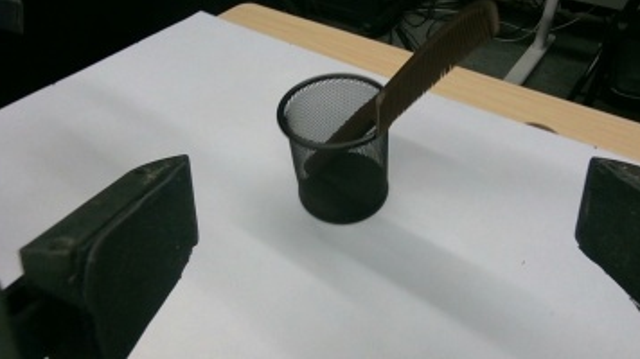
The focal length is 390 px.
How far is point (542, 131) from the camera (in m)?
0.404
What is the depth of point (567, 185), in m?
0.354
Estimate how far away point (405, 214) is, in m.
0.341
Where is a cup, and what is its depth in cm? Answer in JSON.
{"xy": [340, 167], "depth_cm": 28.6}
